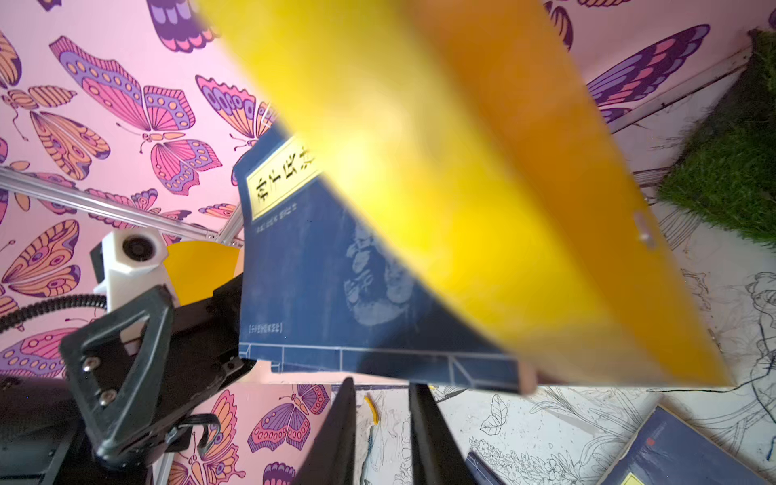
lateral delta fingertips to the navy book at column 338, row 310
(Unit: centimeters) Left 2.1 cm
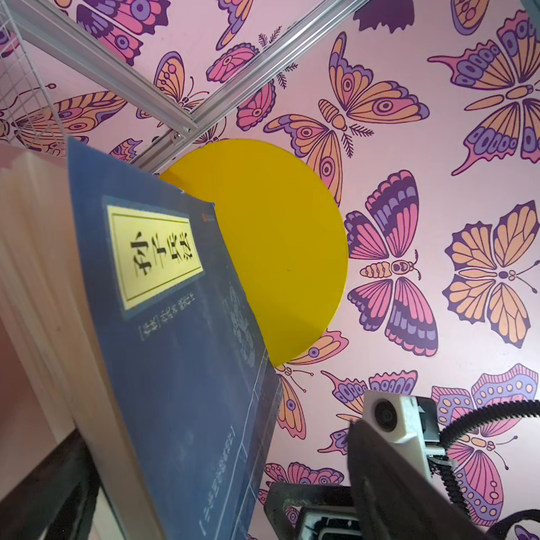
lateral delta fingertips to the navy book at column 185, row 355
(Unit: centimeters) Left 1.7 cm
